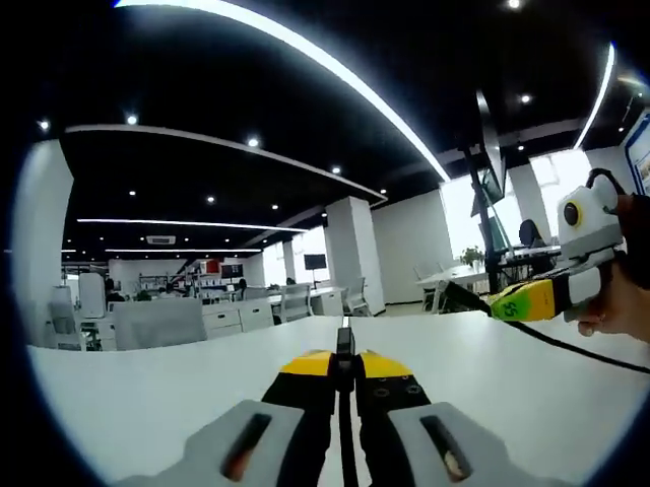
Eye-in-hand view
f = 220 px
Depth to the point at (x=303, y=214), please. about 17.4 ft
distance camera the point at (x=415, y=263) about 15.3 ft
Say whether the point at (x=334, y=119) is located less than 16 ft from the camera that shot this. (Y/N) Y
Give me the depth of the point at (x=502, y=198). about 3.5 ft
The point at (x=351, y=241) or the point at (x=382, y=131), which one's closer? the point at (x=382, y=131)
Give me the range from the camera to the point at (x=471, y=321). about 1.6 ft
